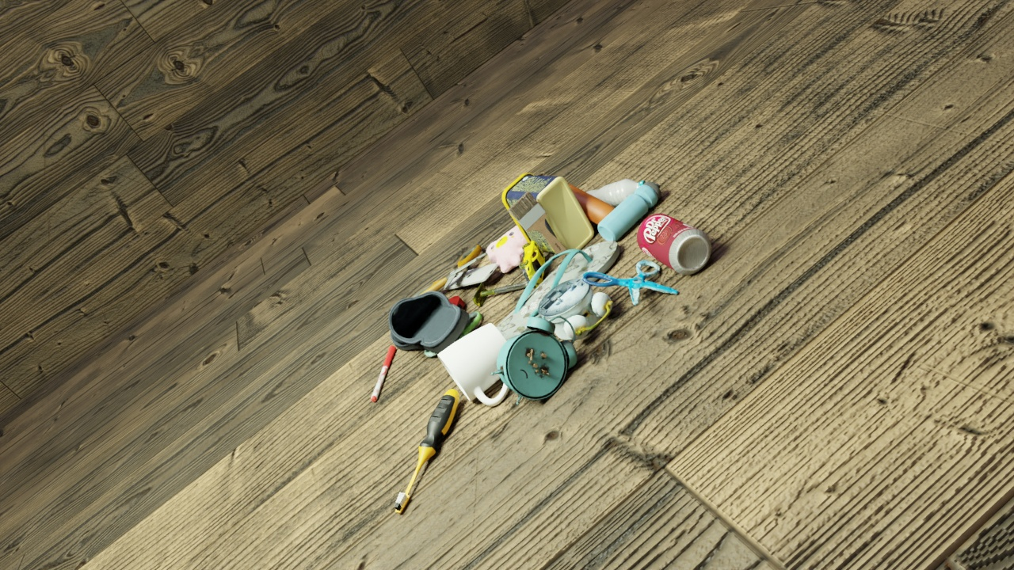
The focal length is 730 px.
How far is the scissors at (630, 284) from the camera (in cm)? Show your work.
Edges: (582, 276), (678, 293)
Physical span across the view ≈ 13.4 cm
Span in the image = √((678 − 582)² + (293 − 276)²) = 97 px
Depth = focal length × physical span / span in the image = 730 × 13.4 / 97 = 100.8 cm
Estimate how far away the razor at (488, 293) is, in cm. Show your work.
Edges: (474, 304), (525, 283)
Physical span across the view ≈ 9.3 cm
Span in the image = √((525 − 474)² + (304 − 283)²) = 55 px
Depth = focal length × physical span / span in the image = 730 × 9.3 / 55 = 123.4 cm
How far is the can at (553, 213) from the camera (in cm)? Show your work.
Edges: (523, 174), (569, 248)
Physical span across the view ≈ 14.9 cm
Span in the image = √((569 − 523)² + (248 − 174)²) = 87 px
Depth = focal length × physical span / span in the image = 730 × 14.9 / 87 = 125.0 cm
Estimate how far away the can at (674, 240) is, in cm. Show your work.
Edges: (638, 228), (708, 260)
Physical span across the view ≈ 10.8 cm
Span in the image = √((708 − 638)² + (260 − 228)²) = 77 px
Depth = focal length × physical span / span in the image = 730 × 10.8 / 77 = 102.4 cm
